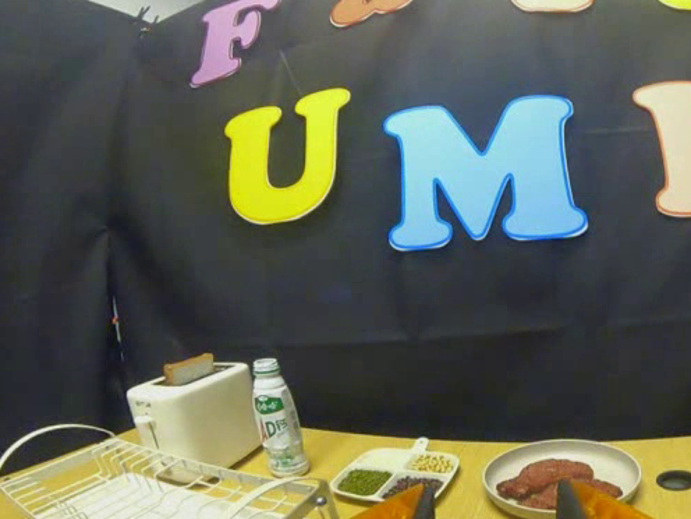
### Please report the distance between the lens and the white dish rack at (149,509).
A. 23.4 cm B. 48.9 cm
B

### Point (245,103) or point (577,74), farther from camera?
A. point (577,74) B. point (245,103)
B

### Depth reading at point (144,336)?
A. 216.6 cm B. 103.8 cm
B

